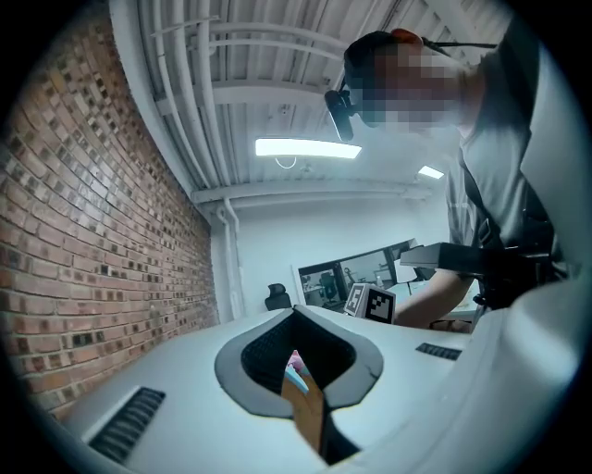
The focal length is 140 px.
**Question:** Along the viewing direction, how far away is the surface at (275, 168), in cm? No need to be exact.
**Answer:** ~217 centimeters

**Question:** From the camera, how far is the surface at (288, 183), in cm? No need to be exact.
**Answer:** ~210 centimeters

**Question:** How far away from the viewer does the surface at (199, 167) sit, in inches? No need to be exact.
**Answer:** ~52 inches

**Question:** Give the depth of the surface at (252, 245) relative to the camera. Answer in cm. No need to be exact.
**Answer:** ~229 centimeters

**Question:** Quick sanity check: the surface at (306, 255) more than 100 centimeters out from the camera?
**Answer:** yes

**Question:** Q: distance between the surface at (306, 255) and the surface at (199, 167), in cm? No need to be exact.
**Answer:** ~209 centimeters

